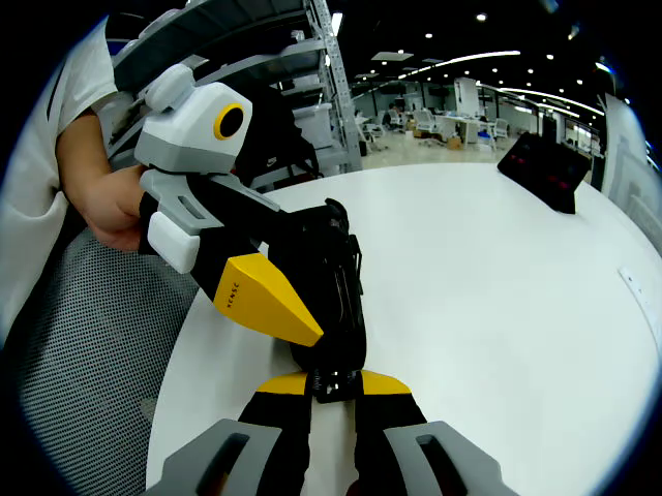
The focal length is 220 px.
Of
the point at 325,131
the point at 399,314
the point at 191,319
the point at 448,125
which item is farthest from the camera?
the point at 448,125

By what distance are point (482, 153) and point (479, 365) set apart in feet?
13.962

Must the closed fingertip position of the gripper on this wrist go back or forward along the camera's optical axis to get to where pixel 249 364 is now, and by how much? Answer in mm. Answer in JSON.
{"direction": "forward", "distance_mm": 21}

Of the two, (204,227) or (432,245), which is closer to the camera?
(204,227)

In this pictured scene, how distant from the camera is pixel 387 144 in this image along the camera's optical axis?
374.3 centimetres

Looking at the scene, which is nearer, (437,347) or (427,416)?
(427,416)

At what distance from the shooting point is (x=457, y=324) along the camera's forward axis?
13.9 cm

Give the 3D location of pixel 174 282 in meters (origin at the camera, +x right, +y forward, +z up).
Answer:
(-0.199, 0.221, -0.026)

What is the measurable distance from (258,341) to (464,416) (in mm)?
160

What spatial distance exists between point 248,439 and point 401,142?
4692 millimetres

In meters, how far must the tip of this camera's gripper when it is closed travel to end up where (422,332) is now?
0.063

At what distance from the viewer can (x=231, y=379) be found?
136 millimetres

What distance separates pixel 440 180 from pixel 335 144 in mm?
868

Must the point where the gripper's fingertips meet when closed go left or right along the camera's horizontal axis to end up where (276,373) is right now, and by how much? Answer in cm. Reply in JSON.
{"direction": "left", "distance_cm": 4.5}

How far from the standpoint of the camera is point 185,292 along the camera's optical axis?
0.232 m

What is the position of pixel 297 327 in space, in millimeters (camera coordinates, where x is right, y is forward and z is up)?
(-15, 90, -28)

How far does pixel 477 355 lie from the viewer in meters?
0.116

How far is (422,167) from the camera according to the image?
1.394ft

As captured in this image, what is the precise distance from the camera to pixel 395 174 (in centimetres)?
41.4

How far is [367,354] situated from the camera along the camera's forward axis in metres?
0.139

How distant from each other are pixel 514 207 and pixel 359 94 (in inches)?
231.77

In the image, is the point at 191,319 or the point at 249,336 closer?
the point at 249,336

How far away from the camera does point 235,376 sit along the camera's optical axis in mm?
139

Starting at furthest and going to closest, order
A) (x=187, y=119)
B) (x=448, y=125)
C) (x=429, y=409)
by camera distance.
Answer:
1. (x=448, y=125)
2. (x=429, y=409)
3. (x=187, y=119)

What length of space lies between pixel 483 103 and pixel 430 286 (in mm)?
5999

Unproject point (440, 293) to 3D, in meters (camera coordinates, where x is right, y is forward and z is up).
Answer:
(0.088, 0.164, -0.026)

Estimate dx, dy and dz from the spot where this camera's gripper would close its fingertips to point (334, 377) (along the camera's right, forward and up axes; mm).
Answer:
(-3, -8, -7)
